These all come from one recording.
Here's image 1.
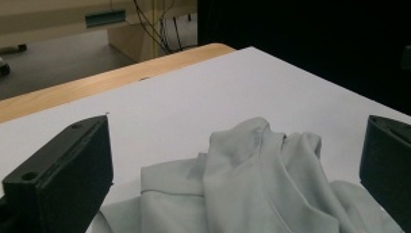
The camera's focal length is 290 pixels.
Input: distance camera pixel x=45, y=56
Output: 1.829 m, roughly.
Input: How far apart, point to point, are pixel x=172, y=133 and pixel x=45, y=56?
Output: Roughly 1.787 m.
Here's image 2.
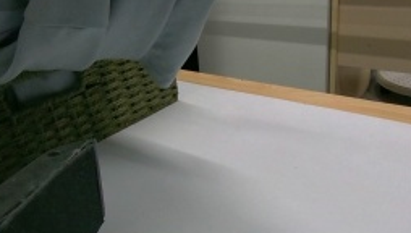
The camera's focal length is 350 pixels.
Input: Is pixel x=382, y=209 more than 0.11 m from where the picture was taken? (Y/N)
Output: Y
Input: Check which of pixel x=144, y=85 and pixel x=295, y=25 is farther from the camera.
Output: That would be pixel x=295, y=25.
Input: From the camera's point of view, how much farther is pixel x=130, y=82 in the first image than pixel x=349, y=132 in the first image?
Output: 0.118 m farther.
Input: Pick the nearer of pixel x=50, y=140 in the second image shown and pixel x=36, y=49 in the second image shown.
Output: Pixel x=36, y=49 in the second image shown is closer to the camera.
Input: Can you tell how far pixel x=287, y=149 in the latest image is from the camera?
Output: 0.376 m from the camera.
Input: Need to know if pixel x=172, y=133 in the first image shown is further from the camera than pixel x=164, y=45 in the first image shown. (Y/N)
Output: N
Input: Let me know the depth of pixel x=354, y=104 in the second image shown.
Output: That's 0.507 m.
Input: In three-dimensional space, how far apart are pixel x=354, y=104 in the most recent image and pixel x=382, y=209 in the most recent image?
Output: ~0.264 m
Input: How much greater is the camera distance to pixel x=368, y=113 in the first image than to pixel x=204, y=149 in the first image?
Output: Pixel x=368, y=113 in the first image sits 0.093 m further back.
